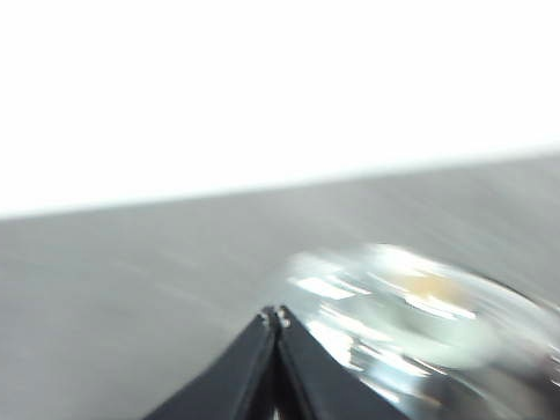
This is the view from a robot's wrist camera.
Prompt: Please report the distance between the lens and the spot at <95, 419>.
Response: 46 centimeters

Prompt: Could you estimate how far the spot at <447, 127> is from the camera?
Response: 98 centimeters

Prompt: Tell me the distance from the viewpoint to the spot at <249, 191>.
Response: 86 centimeters

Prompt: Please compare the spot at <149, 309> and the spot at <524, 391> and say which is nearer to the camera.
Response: the spot at <524, 391>

